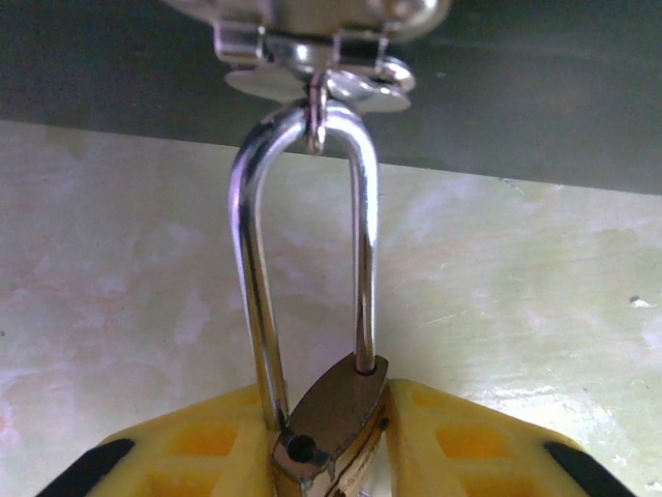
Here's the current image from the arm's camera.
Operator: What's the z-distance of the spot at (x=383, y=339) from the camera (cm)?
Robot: 10.7 centimetres
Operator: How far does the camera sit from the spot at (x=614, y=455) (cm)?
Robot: 10.4 centimetres
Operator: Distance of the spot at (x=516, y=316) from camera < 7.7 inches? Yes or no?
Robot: yes
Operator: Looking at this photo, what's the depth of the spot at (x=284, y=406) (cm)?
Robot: 7.6 centimetres
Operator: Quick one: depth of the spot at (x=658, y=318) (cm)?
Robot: 10.3 centimetres
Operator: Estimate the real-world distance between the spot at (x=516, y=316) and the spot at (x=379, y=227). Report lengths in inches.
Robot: 1.7 inches
